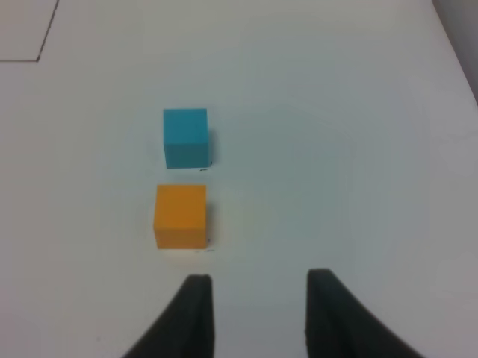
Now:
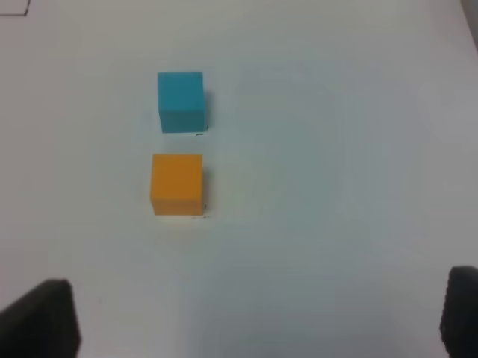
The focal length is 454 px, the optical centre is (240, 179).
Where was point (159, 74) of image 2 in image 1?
[164, 110]
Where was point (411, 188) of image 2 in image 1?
[417, 220]
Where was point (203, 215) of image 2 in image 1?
[207, 249]
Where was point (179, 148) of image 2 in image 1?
[183, 183]
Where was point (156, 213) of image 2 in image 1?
[159, 247]
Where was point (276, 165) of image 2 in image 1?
[280, 198]
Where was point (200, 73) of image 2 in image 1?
[204, 109]
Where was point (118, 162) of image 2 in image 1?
[122, 196]
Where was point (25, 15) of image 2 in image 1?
[37, 61]
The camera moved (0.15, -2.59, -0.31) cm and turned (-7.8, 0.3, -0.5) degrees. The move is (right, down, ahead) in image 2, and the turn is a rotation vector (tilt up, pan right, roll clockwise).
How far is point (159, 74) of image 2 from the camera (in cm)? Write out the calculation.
Match in image 1: (164, 110)
Lens distortion: small
Without the rotation = (164, 110) rotated by (7.8, -0.3, 0.5) degrees = (160, 44)
Shift in y = 44 − 74 = -30 px
Pixels from centre = 44 − 179 = -135 px
Depth = (focal length × move down − pixels from centre × move ahead) / shift = (454 × (-2.59) − (-135) × (-0.31)) / (-30) = (-1175.86 − 41.85) / (-30) = -1217.71 / (-30) = 40.6 cm
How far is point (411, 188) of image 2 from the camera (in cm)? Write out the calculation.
Match in image 1: (417, 220)
Lens distortion: small
Without the rotation = (417, 220) rotated by (7.8, -0.3, 0.5) degrees = (414, 160)
Shift in y = 160 − 188 = -28 px
Pixels from centre = 160 − 179 = -19 px
Depth = (focal length × move down − pixels from centre × move ahead) / shift = (454 × (-2.59) − (-19) × (-0.31)) / (-28) = (-1175.86 − 5.89) / (-28) = -1181.75 / (-28) = 42.2 cm
